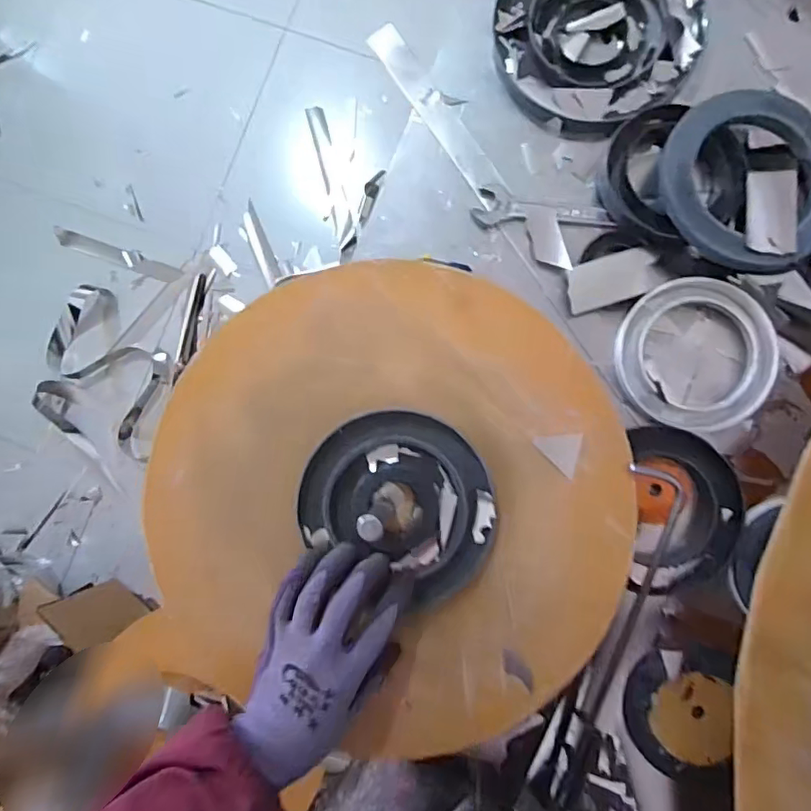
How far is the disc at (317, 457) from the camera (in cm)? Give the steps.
Edges: (390, 258), (390, 758)
Physical size ~ 40.7 cm
Size in pixels = 758 - 258 = 500 px
Focal length ~ 530 px
Distance from the camera = focal length * physical size / size in pixels = 530 * 40.7 / 500 = 43.1 cm
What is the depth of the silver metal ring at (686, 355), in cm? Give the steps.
Edges: (612, 355), (779, 355)
Physical size ~ 14.8 cm
Size in pixels = 779 - 612 = 167 px
Distance from the camera = focal length * physical size / size in pixels = 530 * 14.8 / 167 = 47.0 cm
